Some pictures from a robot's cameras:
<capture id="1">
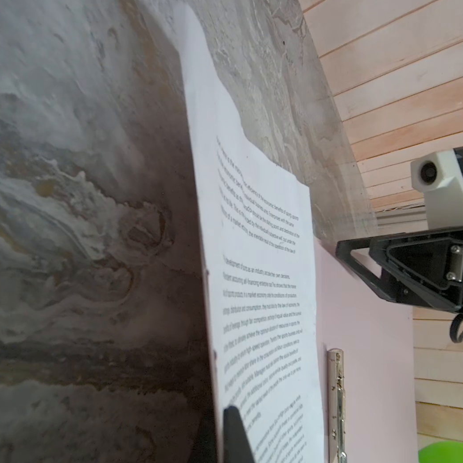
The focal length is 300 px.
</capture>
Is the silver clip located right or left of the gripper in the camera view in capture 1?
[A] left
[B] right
[B] right
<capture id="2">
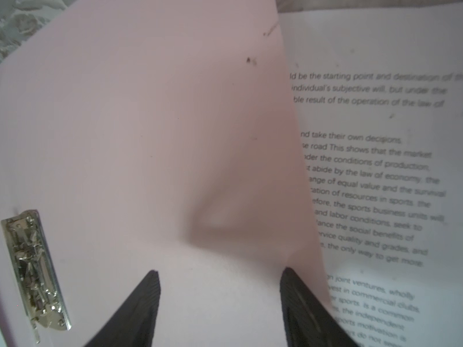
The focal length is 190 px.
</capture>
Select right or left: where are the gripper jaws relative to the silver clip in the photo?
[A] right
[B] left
[A] right
